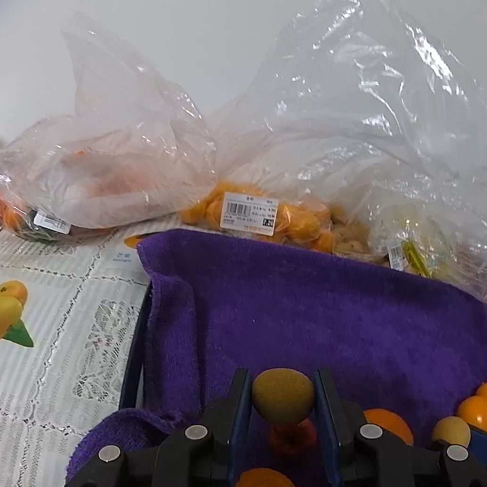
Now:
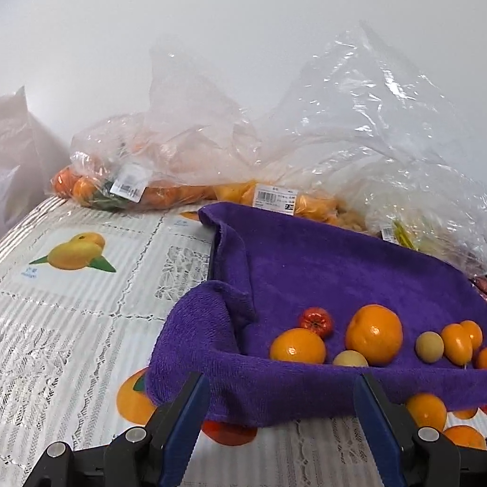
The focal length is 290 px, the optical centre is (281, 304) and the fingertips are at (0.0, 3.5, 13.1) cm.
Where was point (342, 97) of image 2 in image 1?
[341, 69]
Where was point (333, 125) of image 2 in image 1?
[324, 114]
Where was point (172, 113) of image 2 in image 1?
[101, 113]
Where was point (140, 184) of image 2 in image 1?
[66, 213]
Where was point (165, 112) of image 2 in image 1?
[92, 112]
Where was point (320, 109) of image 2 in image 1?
[306, 89]
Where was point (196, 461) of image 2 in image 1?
out of view
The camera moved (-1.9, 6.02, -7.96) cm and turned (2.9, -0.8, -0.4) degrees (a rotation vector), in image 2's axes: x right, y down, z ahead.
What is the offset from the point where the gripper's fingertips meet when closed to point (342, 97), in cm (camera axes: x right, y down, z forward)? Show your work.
Match in image 1: (341, 69)
Lens distortion: too large to triangulate
Depth ≈ 20.5 cm
Right of the camera ≈ 5.4 cm
Down from the camera ≈ -18.4 cm
From the fingertips = (right, down, depth) − fingertips = (5.4, -18.4, 20.5) − (0.0, 3.5, 13.1) = (5.4, -21.9, 7.4) cm
Would the fingertips close on that exact spot? no
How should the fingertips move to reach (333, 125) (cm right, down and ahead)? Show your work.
Match in image 1: (324, 114)
Lens distortion: too large to triangulate
Depth ≈ 21.0 cm
Right of the camera ≈ 4.5 cm
Down from the camera ≈ -15.2 cm
From the fingertips = (right, down, depth) − fingertips = (4.5, -15.2, 21.0) − (0.0, 3.5, 13.1) = (4.5, -18.7, 7.9) cm
Would the fingertips close on that exact spot? no
